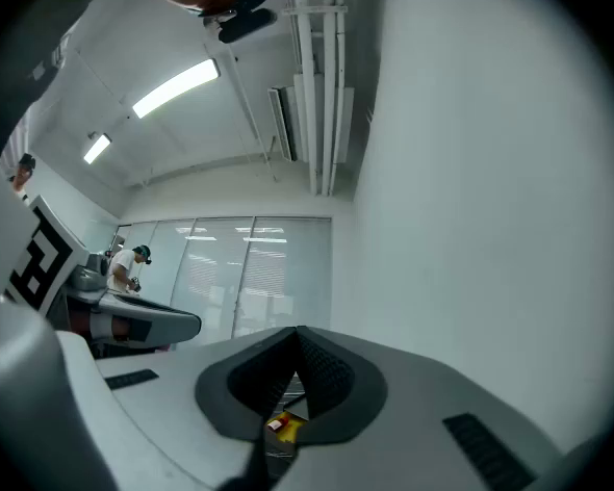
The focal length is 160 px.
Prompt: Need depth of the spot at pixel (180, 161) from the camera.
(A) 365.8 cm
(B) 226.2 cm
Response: (B)

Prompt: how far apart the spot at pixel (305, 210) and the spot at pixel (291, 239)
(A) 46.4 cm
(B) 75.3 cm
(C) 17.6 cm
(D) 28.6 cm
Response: (A)

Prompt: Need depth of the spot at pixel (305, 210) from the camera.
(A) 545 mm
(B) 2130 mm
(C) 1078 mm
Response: (B)

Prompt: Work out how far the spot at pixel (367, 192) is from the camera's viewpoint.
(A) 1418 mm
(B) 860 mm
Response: (A)

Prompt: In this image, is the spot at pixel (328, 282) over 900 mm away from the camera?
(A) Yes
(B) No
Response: (A)

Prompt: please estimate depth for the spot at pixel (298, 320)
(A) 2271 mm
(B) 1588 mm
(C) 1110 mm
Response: (B)

